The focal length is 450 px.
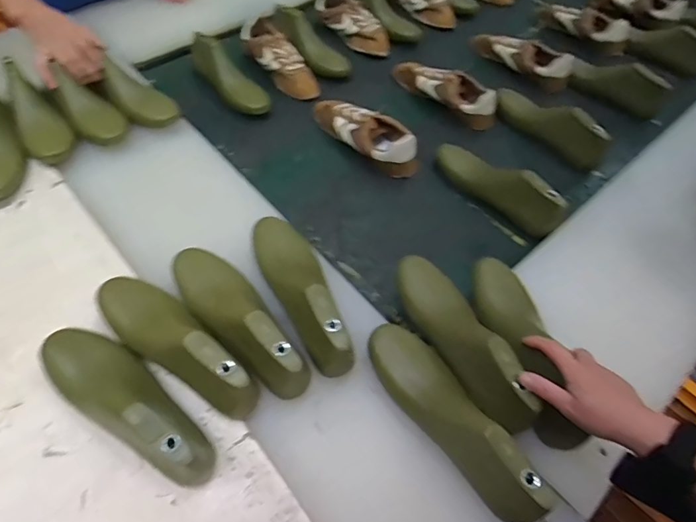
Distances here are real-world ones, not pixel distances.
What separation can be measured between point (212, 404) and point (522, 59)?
1.013 meters

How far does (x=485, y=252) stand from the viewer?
0.767m

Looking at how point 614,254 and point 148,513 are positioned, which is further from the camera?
point 614,254

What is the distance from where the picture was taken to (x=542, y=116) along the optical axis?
3.050 feet

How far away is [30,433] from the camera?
0.503 m

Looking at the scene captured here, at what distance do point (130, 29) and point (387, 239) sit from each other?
818 millimetres

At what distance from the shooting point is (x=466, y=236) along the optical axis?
2.545 feet

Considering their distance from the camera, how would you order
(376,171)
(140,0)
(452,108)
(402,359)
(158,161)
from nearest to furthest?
(402,359) → (158,161) → (376,171) → (452,108) → (140,0)

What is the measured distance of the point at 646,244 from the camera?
807mm

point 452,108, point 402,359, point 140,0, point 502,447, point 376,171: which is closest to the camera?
point 502,447

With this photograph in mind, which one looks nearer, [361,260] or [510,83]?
[361,260]

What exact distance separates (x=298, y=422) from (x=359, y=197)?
40.5 centimetres

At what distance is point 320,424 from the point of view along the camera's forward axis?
0.545m

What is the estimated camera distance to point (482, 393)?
1.806ft

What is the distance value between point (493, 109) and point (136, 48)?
2.683 ft

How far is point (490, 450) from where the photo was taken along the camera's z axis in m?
0.476

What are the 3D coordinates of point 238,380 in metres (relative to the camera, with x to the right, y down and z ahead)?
(-0.117, 0.126, 0.477)

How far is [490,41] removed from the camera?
109.3cm

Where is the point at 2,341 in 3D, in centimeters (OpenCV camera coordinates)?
(-44.9, 10.4, 55.9)

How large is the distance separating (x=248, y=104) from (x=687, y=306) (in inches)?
32.44

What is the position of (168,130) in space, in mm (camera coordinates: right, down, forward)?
(-315, -229, 754)

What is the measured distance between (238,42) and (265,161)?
1.101 ft

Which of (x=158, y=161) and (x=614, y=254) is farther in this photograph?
(x=614, y=254)
